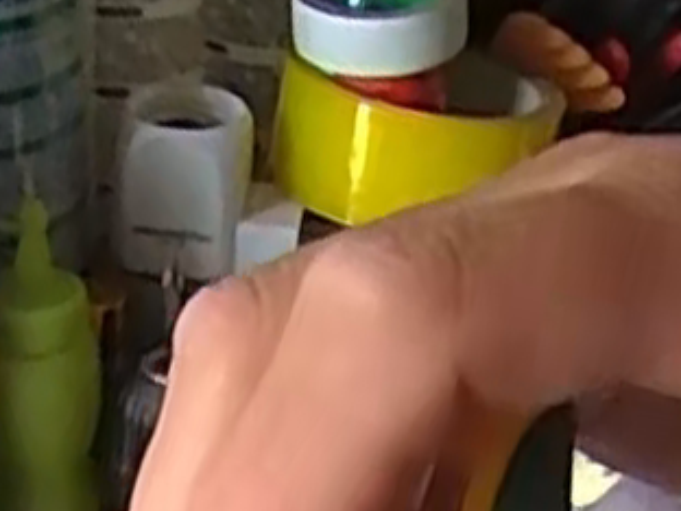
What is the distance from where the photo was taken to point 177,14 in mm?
507

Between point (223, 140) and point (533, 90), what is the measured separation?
0.12 meters

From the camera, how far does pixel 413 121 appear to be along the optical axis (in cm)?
48.1

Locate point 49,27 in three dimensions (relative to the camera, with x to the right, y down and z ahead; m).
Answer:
(-0.082, -0.064, 0.457)

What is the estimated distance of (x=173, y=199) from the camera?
48.7cm

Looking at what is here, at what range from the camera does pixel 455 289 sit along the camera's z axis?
141mm

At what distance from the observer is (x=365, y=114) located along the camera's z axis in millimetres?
482

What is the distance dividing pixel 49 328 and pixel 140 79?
0.10 metres

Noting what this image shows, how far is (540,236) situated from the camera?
0.15 m

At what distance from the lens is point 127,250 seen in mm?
498

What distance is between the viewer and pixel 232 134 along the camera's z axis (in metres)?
0.49

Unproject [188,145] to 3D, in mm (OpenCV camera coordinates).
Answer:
(-45, -33, 478)

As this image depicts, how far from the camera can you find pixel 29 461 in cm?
46.0

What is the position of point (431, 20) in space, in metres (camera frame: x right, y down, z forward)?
(0.027, -0.069, 0.477)

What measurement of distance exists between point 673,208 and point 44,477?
34.1 cm
